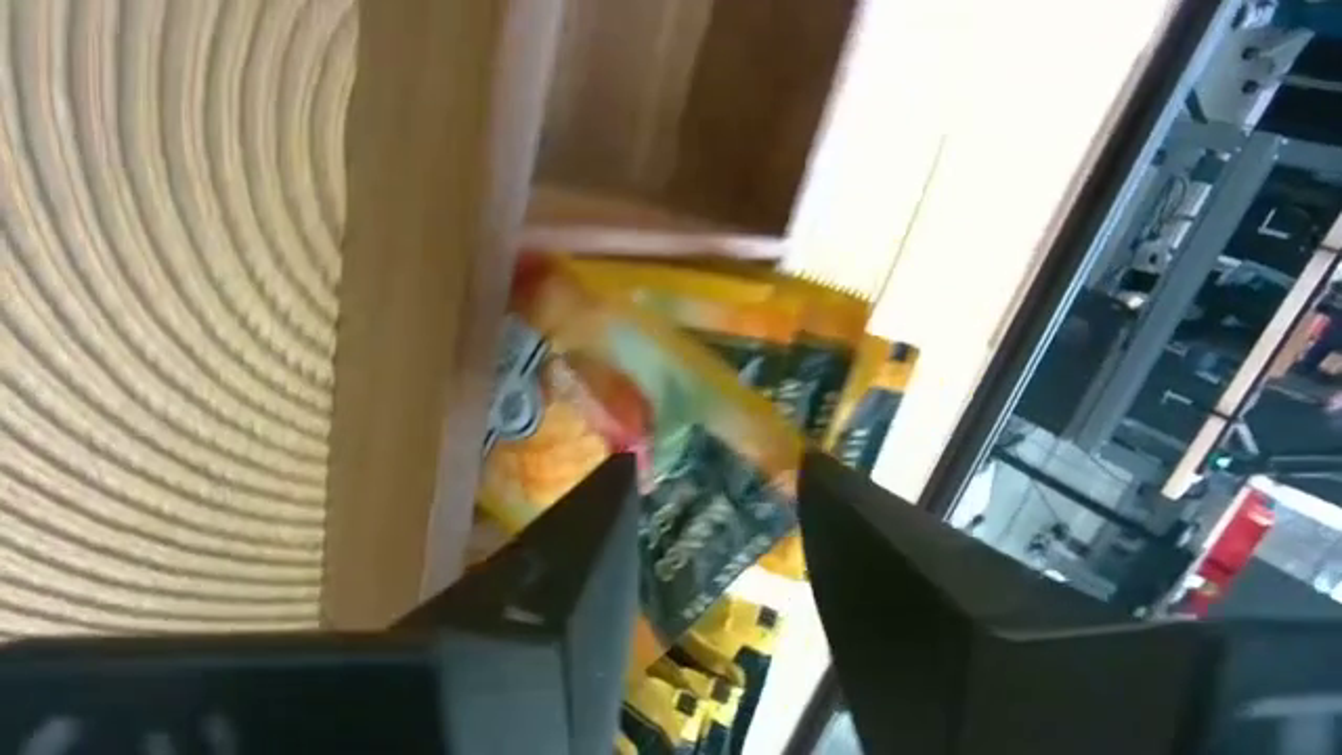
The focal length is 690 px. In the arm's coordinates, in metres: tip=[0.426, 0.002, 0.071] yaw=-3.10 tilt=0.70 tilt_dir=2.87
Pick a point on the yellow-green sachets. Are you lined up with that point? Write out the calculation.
Yellow-green sachets: pixel (724, 449)
Going straight down, the gripper lands at: (726, 486)
Gap right in the picture ≈ 0.001 m
Gap up in the picture ≈ 0.005 m
Picture right, in the arm's axes = (cos(yaw), sin(yaw)) = (cos(-3.10), sin(-3.10)) = (-0.999, -0.042)
Picture up, in the arm's axes = (-sin(yaw), cos(yaw)) = (0.042, -0.999)
Move = gap right * picture right + gap up * picture up = 0.001 * (-0.999, -0.042) + 0.005 * (0.042, -0.999) = (-0.001, -0.005) m
New position = tip + move = (0.426, 0.002) + (-0.001, -0.005) = (0.425, -0.003) m
Length of the move = sqrt((-0.001)^2 + (-0.005)^2) = 0.005 m
Lined up (within 0.02 m)? 0.005 < 0.02, so yes
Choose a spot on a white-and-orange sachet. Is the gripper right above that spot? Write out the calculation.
White-and-orange sachet: pixel (550, 428)
Going straight down, the gripper lands at: (726, 486)
Gap right in the picture ≈ -0.017 m
Gap up in the picture ≈ 0.004 m
Picture right, in the arm's axes = (cos(yaw), sin(yaw)) = (cos(-3.10), sin(-3.10)) = (-0.999, -0.042)
Picture up, in the arm's axes = (-sin(yaw), cos(yaw)) = (0.042, -0.999)
Move = gap right * picture right + gap up * picture up = -0.017 * (-0.999, -0.042) + 0.004 * (0.042, -0.999) = (0.017, -0.003) m
New position = tip + move = (0.426, 0.002) + (0.017, -0.003) = (0.443, -0.001) m
Length of the move = sqrt(0.017^2 + (-0.003)^2) = 0.017 m
Lined up (within 0.02 m)? 0.017 < 0.02, so yes
